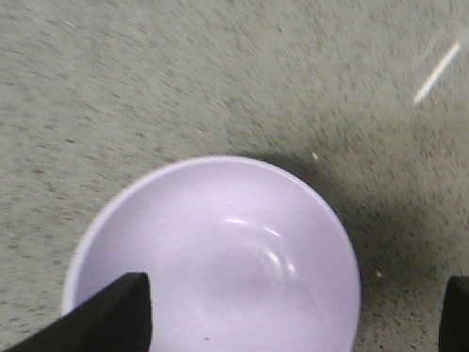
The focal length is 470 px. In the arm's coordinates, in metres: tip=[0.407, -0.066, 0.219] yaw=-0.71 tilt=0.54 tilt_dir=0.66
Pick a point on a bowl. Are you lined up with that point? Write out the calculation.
Bowl: pixel (246, 254)
Where the gripper would land: (264, 287)
Offset right in the picture ≈ -0.011 m
Offset up in the picture ≈ 0.017 m
Picture right, in the arm's axes = (cos(yaw), sin(yaw)) = (cos(-0.71), sin(-0.71)) = (0.758, -0.652)
Picture up, in the arm's axes = (-sin(yaw), cos(yaw)) = (0.652, 0.758)
Move = offset right × picture right + offset up × picture up = -0.011 × (0.758, -0.652) + 0.017 × (0.652, 0.758) = (0.003, 0.020) m
New position = tip + move = (0.407, -0.066) + (0.003, 0.020) = (0.410, -0.046) m
Length of the move = √(0.003² + 0.020²) = 0.02022 m
Lined up (within 0.02 m)? 0.02022 ≥ 0.02, so no
